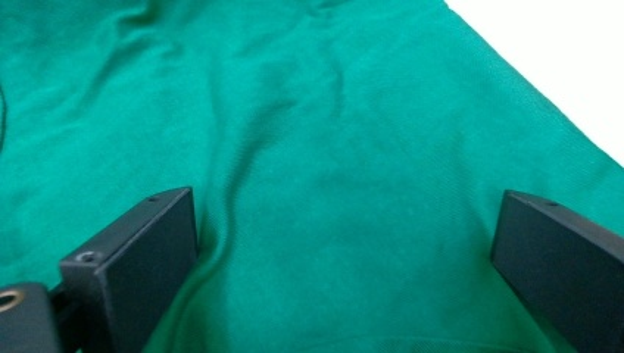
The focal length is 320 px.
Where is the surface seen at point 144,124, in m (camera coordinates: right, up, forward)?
(-0.055, 0.017, 0.105)

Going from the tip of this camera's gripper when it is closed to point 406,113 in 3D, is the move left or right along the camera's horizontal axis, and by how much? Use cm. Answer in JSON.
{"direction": "right", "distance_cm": 2.2}

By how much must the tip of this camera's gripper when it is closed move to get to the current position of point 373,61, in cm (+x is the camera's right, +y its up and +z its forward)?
(1.4, 5.0, 0.7)

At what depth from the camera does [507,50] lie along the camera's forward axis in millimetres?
142

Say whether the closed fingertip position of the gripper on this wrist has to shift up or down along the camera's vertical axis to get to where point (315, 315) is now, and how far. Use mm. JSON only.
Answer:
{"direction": "down", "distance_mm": 27}

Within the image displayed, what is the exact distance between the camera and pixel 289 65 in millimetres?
117

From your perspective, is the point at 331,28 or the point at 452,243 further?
the point at 331,28

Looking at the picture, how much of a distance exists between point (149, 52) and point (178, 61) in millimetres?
15

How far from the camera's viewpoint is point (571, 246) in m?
0.061

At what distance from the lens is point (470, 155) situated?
0.097 meters

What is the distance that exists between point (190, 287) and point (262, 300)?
19 millimetres

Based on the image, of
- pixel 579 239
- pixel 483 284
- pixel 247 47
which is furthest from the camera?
pixel 247 47

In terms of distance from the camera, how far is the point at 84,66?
4.82 inches

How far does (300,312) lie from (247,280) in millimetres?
16

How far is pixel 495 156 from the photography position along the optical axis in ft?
0.317

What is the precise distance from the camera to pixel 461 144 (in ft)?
0.323

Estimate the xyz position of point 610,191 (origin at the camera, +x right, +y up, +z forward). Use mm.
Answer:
(86, -4, 91)

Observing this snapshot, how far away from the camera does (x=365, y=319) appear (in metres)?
0.078

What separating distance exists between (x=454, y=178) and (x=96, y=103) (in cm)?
12.1

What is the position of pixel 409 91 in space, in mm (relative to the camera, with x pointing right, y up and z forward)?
(34, 29, 110)

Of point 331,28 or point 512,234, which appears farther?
point 331,28

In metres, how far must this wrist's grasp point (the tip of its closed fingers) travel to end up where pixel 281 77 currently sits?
0.046

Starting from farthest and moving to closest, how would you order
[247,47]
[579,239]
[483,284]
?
[247,47] > [483,284] > [579,239]

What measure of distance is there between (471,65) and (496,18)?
0.058 m

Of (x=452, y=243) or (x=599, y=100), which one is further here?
(x=599, y=100)

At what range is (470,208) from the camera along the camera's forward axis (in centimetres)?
8.9

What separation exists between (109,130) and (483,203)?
0.118 metres
